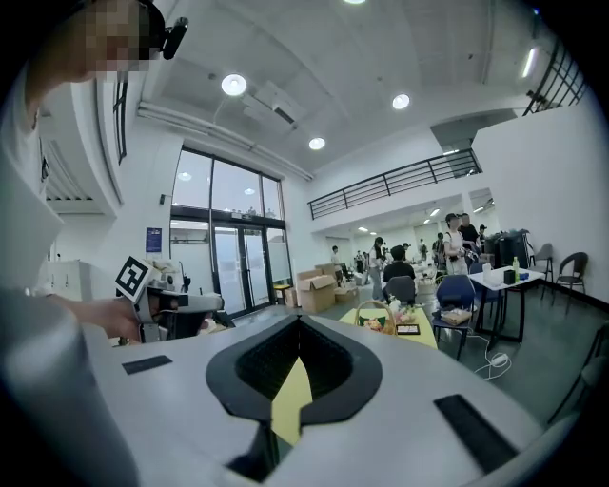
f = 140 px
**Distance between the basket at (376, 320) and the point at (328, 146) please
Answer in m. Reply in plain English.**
Straight-line distance, the basket at (376, 320) to the point at (328, 146): 5.56 m.

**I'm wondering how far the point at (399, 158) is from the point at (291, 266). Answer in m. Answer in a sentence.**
In the real scene, the point at (291, 266) and the point at (399, 158) are separated by 5.07 m, point to point.

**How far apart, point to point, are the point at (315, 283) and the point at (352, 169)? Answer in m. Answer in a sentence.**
The vector from the point at (315, 283) to the point at (352, 169) has a length of 4.17 m.

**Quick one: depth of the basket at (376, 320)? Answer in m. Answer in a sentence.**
The basket at (376, 320) lies at roughly 0.53 m from the camera.

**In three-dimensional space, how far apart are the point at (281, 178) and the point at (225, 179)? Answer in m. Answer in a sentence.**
The vector from the point at (281, 178) to the point at (225, 179) has a length of 2.08 m.

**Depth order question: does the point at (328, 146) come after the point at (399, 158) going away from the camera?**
Yes

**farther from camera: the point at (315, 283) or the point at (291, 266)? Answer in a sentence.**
Ranking the point at (315, 283) and the point at (291, 266) by depth, the farther comes out as the point at (291, 266).

